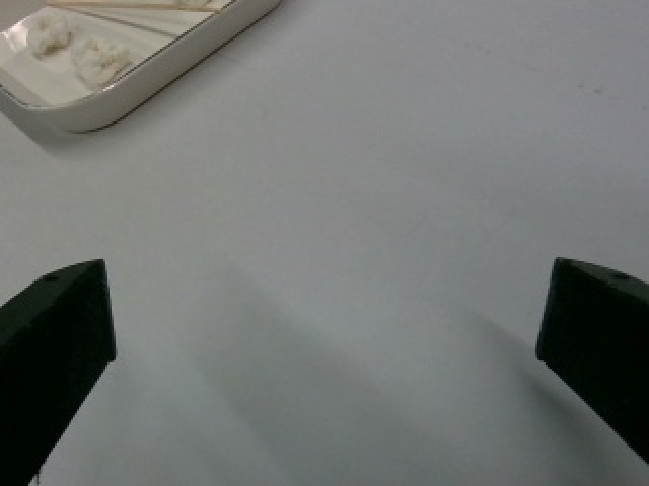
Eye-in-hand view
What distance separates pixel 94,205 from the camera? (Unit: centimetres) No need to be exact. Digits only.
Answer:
15
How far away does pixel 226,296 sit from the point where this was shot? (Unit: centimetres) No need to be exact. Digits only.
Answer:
13
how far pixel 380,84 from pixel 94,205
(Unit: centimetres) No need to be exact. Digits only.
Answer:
12
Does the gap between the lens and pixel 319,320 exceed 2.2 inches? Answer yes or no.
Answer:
yes
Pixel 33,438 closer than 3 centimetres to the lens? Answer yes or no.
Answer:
no
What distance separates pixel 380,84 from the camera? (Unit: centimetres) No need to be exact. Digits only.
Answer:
17
